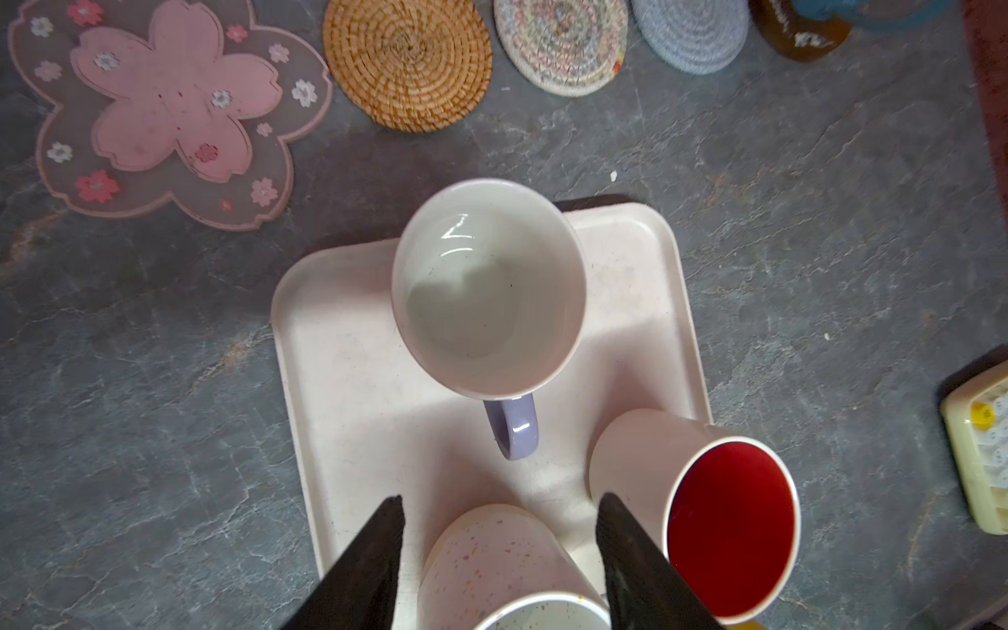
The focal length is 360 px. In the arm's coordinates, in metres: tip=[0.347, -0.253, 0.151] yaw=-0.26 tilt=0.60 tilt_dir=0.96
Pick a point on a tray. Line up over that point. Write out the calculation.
Tray: pixel (338, 349)
Where the gripper would land: (448, 419)
Gap right in the image: about -0.066 m
Gap up in the image: about 0.041 m
Image right, in the arm's axes = (cos(yaw), sin(yaw)) = (cos(-0.26), sin(-0.26)) = (0.966, -0.257)
Image up, in the arm's axes = (-sin(yaw), cos(yaw)) = (0.257, 0.966)
Move = gap right * image right + gap up * image up = -0.066 * (0.966, -0.257) + 0.041 * (0.257, 0.966) = (-0.053, 0.057) m
Goal = tip + move = (0.347, -0.253) + (-0.053, 0.057) = (0.294, -0.196) m
Distance to move = sqrt((-0.053)^2 + 0.057^2) = 0.078 m
Lined up before the move (within 0.02 m)? 0.078 >= 0.02, so no
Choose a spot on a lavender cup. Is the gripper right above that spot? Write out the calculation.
Lavender cup: pixel (485, 294)
Where the gripper would land: (448, 419)
Gap right in the image: about 0.025 m
Gap up in the image: about 0.075 m
Image right, in the arm's axes = (cos(yaw), sin(yaw)) = (cos(-0.26), sin(-0.26)) = (0.966, -0.257)
Image up, in the arm's axes = (-sin(yaw), cos(yaw)) = (0.257, 0.966)
Move = gap right * image right + gap up * image up = 0.025 * (0.966, -0.257) + 0.075 * (0.257, 0.966) = (0.043, 0.066) m
Goal = tip + move = (0.347, -0.253) + (0.043, 0.066) = (0.390, -0.187) m
Distance to move = sqrt(0.043^2 + 0.066^2) = 0.079 m
Lined up (within 0.02 m)? 0.079 >= 0.02, so no
